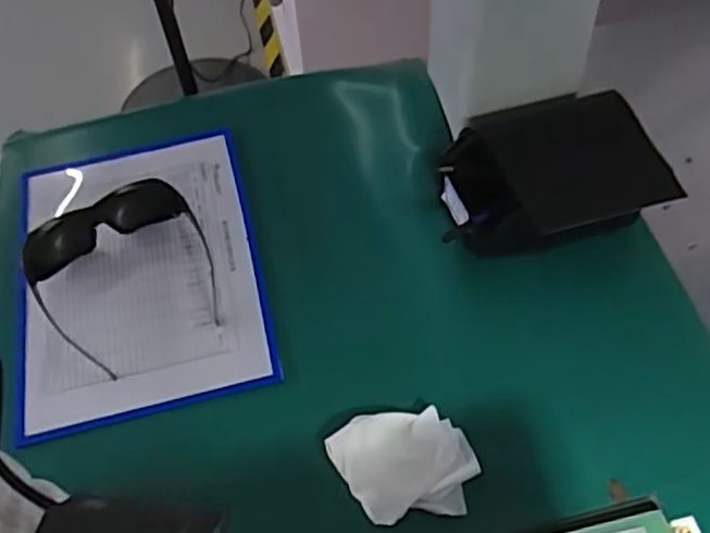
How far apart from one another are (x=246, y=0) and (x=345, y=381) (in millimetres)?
1815

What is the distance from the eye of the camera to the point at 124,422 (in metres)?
0.61

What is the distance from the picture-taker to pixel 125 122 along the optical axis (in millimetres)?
829

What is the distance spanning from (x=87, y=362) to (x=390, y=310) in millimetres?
266

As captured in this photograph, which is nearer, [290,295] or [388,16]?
[290,295]

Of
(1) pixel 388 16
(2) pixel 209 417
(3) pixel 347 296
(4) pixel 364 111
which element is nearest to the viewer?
(2) pixel 209 417

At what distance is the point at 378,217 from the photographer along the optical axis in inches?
28.80

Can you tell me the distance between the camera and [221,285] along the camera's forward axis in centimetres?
68.0

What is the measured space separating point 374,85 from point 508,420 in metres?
0.40

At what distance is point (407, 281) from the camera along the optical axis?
682 mm

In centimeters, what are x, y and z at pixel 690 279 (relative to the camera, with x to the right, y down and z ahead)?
(29.9, 1.1, 66.3)

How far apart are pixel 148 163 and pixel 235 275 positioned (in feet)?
0.60

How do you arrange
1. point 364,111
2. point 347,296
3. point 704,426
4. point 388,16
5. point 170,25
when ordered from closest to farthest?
1. point 704,426
2. point 347,296
3. point 364,111
4. point 388,16
5. point 170,25

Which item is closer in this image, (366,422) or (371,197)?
(366,422)

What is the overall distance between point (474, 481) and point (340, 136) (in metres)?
0.39

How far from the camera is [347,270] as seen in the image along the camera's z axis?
705mm

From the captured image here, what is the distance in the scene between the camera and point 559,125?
67.0 cm

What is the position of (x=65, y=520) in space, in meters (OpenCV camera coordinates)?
(-0.117, 0.103, 0.302)

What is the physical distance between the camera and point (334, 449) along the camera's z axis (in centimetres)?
57.2

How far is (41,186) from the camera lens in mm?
792

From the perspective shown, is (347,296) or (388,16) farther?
(388,16)

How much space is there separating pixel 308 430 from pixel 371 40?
3.763 feet

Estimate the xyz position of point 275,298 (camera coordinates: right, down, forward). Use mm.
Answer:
(-76, 31, 710)
